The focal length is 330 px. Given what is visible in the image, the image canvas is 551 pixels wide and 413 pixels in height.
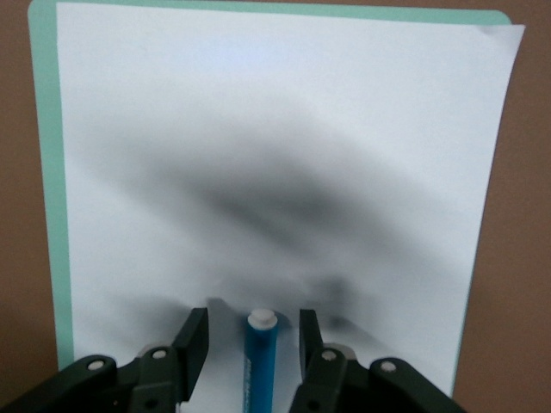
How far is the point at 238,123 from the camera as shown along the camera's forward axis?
0.527 ft

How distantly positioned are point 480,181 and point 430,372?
0.105 meters

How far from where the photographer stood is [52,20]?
15.6 cm

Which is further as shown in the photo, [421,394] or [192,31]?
[192,31]

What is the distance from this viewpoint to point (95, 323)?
7.21 inches

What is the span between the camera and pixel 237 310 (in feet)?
0.583

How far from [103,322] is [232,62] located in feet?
0.505

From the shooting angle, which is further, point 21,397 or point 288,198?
point 288,198

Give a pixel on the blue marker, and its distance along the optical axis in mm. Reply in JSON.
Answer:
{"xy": [258, 366], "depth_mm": 170}

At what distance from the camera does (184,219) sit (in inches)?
6.70

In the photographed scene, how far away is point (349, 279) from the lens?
0.172m

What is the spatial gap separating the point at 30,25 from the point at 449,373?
276 mm

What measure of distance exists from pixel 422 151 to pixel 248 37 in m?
0.098

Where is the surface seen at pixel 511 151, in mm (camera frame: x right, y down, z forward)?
(112, -27, 158)

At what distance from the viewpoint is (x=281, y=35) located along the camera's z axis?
153 millimetres

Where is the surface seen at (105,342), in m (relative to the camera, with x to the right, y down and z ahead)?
(-0.096, 0.075, 0.185)

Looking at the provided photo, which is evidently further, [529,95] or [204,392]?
[204,392]

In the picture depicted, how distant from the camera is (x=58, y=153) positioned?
0.167 m
